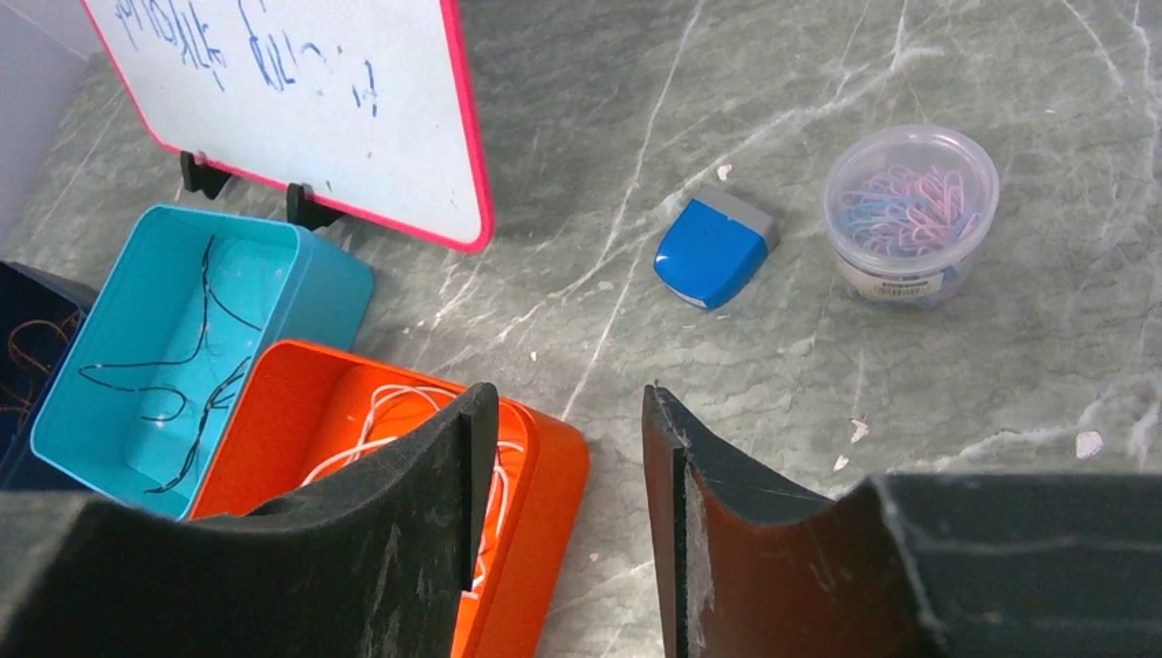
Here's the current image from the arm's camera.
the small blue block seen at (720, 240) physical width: 5 cm
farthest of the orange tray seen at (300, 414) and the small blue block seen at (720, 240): the orange tray
